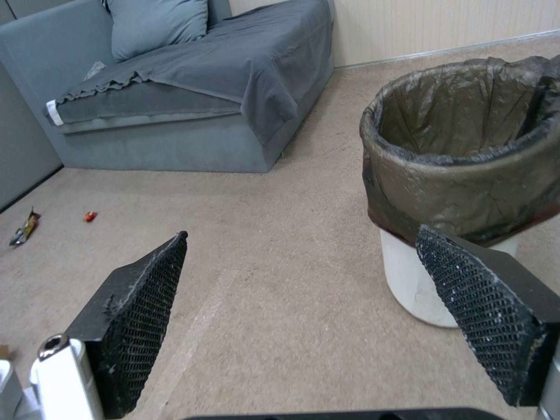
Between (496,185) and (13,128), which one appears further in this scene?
(13,128)

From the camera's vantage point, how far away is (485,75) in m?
0.44

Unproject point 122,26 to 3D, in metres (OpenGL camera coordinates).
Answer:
(-0.815, 0.726, -1.460)

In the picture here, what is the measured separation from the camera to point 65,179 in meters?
1.47

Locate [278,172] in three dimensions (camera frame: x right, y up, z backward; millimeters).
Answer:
(-5, 98, -913)

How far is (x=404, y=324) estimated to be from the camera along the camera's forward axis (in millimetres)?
471

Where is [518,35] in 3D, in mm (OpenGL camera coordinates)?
(950, 536, -1133)

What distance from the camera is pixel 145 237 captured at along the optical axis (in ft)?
2.89

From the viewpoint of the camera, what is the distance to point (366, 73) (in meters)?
1.29

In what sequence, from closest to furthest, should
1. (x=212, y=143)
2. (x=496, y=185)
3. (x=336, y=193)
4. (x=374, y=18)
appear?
1. (x=496, y=185)
2. (x=336, y=193)
3. (x=212, y=143)
4. (x=374, y=18)

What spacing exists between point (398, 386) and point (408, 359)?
0.129 ft

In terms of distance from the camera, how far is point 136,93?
3.374 ft

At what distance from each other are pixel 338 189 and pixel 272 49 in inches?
14.68

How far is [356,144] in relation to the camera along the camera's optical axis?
0.91 m

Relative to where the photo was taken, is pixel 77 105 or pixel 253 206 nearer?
pixel 253 206

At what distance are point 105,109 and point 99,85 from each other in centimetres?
7.0

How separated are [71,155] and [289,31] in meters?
1.29

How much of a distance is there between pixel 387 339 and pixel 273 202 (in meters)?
0.44

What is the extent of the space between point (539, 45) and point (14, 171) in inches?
94.23

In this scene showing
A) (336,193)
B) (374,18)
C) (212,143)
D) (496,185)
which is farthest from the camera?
(374,18)

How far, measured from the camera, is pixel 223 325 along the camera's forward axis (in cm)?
57.4

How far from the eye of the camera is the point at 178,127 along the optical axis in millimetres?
1044
